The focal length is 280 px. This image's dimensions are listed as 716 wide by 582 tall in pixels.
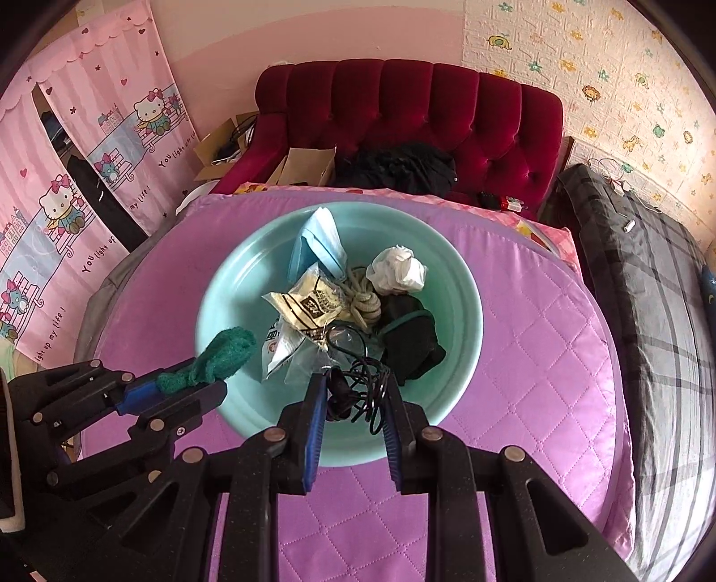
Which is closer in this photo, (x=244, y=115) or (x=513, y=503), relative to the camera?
(x=513, y=503)

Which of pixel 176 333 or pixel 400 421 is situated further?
pixel 176 333

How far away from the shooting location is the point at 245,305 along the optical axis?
0.301 m

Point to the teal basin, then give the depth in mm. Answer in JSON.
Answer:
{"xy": [223, 313], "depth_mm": 270}

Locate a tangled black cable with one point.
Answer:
(358, 384)

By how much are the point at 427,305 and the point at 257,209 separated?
0.344 meters

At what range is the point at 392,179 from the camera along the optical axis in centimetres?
82.4

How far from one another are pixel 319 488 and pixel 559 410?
11.30 inches

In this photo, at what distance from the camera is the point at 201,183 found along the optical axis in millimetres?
1012

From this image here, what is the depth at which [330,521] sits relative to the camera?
22.6 centimetres

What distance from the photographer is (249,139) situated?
952 millimetres

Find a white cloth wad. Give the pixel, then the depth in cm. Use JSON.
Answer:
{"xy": [398, 271], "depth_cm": 26.0}

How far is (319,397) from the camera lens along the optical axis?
0.103 metres

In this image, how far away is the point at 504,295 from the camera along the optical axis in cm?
32.6

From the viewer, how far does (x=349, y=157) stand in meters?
0.944

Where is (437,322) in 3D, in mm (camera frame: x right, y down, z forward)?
(84, 12, 267)

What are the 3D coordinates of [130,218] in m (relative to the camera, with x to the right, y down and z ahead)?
(-1.051, -0.436, 0.926)

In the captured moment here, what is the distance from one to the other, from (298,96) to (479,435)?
1199mm

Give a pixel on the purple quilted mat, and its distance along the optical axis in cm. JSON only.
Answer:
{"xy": [537, 381], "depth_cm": 26.5}

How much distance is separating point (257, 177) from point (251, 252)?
769mm
